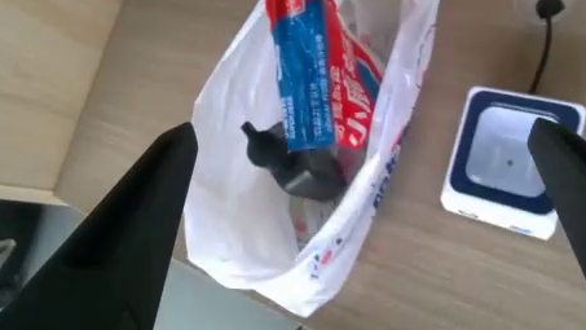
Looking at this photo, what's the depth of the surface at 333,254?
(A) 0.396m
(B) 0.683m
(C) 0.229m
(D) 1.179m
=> A
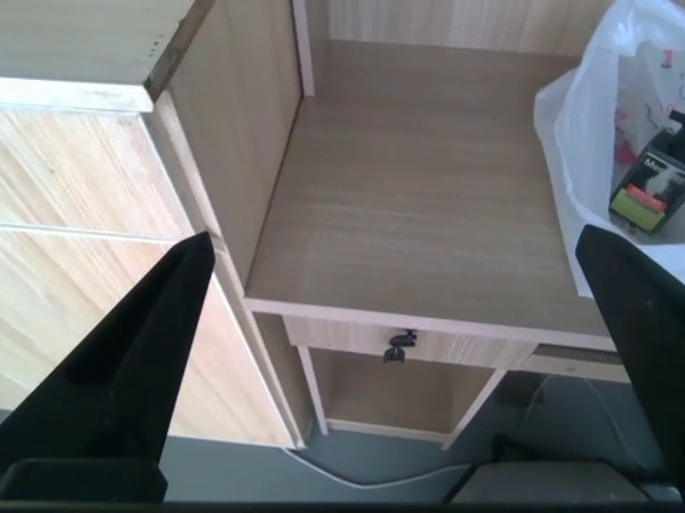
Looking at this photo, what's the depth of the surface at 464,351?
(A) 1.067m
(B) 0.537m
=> B
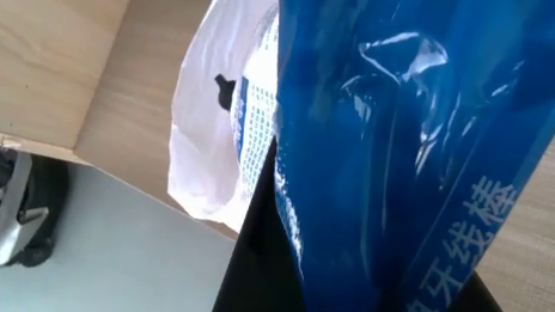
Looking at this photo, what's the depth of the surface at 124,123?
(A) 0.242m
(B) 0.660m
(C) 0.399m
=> B
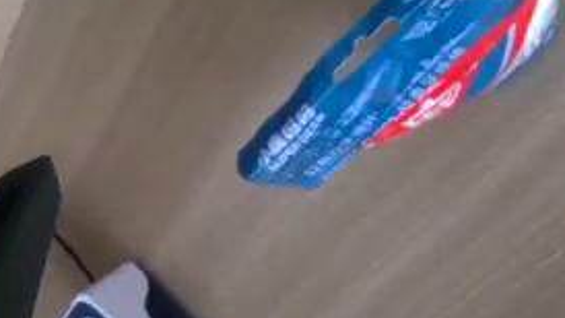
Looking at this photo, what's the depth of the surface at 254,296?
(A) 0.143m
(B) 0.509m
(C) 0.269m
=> B
